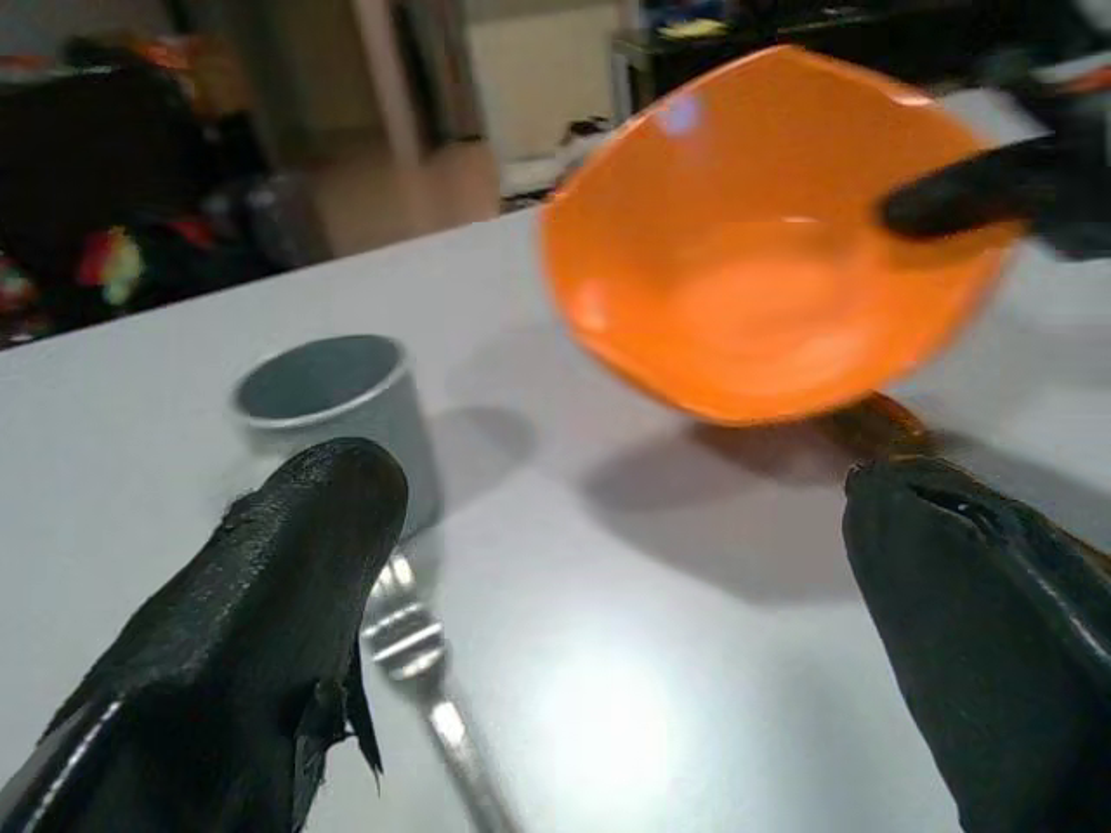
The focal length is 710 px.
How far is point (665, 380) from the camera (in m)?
0.307
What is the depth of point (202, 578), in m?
0.064
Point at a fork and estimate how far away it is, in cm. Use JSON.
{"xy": [426, 703], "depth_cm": 25.5}
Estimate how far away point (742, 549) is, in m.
0.299
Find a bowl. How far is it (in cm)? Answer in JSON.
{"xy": [773, 261], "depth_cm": 35.0}
